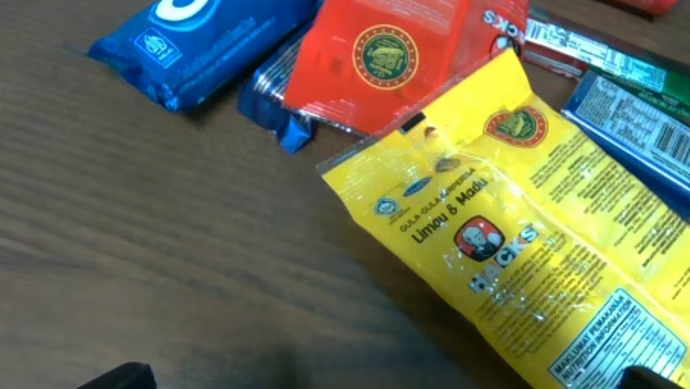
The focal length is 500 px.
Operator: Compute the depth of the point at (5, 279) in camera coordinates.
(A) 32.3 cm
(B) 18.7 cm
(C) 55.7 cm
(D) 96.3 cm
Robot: B
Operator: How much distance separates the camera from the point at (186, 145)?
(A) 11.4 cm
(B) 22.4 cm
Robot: B
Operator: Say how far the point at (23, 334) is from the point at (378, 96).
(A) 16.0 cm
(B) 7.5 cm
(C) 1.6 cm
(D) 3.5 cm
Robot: A
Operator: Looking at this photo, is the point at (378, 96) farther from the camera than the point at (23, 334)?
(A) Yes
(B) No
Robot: A
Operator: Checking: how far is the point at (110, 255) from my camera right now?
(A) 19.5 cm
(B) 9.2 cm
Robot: A
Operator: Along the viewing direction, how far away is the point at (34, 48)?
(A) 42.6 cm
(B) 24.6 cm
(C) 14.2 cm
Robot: B
